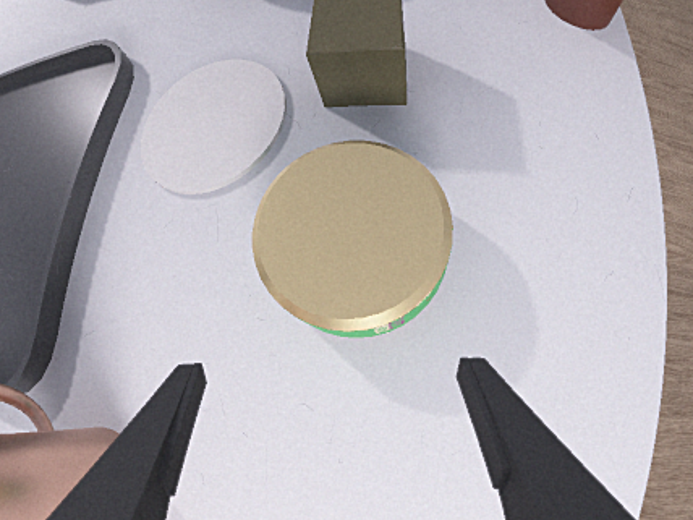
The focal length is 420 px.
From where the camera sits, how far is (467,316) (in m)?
0.187

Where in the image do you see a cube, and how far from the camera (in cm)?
(358, 49), 18.3 cm

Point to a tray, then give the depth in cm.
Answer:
(7, 216), 25.4 cm

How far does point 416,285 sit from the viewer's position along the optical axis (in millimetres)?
159

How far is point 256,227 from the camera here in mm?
178

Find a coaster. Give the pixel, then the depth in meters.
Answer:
(212, 127), 0.235 meters

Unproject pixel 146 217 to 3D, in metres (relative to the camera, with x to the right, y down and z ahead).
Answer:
(-0.117, -0.027, 0.230)

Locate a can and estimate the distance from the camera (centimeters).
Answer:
(353, 238), 16.8 centimeters

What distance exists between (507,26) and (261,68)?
15.8 centimetres

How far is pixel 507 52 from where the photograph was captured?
0.738 feet

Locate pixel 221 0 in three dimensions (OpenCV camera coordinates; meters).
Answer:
(-0.094, -0.204, 0.278)

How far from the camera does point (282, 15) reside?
0.854 ft

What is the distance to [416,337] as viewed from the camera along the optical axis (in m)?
0.188

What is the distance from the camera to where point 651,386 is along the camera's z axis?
0.533 feet

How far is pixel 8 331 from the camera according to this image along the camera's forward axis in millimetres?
225

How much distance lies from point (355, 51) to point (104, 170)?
0.181 meters
